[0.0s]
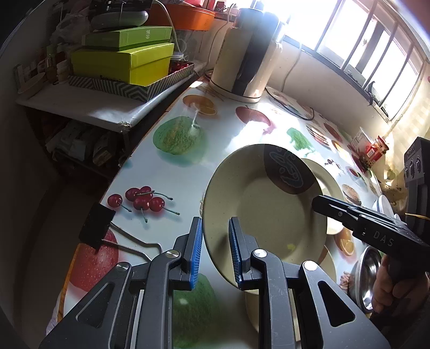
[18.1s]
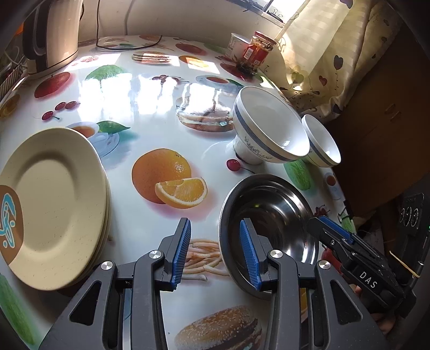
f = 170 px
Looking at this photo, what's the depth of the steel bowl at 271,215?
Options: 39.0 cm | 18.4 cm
18.4 cm
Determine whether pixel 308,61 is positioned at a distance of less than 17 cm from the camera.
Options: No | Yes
No
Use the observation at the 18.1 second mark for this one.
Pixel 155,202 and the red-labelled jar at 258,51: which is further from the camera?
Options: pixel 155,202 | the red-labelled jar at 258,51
the red-labelled jar at 258,51
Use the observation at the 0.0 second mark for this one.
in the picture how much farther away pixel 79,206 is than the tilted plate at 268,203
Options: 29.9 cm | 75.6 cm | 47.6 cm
47.6 cm
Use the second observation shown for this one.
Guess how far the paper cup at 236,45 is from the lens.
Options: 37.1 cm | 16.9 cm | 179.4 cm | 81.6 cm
37.1 cm
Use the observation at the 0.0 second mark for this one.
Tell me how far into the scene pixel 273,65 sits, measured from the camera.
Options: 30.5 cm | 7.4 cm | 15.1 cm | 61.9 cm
30.5 cm
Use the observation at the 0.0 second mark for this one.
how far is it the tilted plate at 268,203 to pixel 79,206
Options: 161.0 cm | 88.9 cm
88.9 cm
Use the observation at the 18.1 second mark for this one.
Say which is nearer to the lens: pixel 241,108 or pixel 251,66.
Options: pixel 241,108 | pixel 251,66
pixel 241,108
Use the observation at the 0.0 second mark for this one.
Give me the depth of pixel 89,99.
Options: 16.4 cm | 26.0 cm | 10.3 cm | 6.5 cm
26.0 cm
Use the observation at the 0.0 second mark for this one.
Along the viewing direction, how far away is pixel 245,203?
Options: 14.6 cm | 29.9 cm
14.6 cm
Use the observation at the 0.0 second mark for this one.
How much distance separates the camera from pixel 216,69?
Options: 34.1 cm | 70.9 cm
34.1 cm
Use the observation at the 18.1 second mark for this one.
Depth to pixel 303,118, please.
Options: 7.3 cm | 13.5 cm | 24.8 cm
24.8 cm
